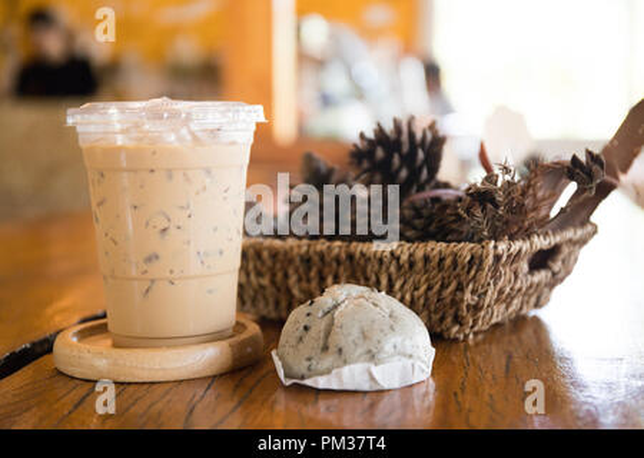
Depth reading at point (331,329)? Round it. Reply in plain English. -> Point (331,329) lies at roughly 56 cm from the camera.
What's the camera's distance to the iced coffee drink? Round it. Reply in plain English. -> Looking through the camera, the iced coffee drink is about 58 cm away.
between point (311,231) and the wooden coaster at (152,361) which is further from camera
Reply in plain English. -> Comparing the wooden coaster at (152,361) and point (311,231), the more distant object is point (311,231).
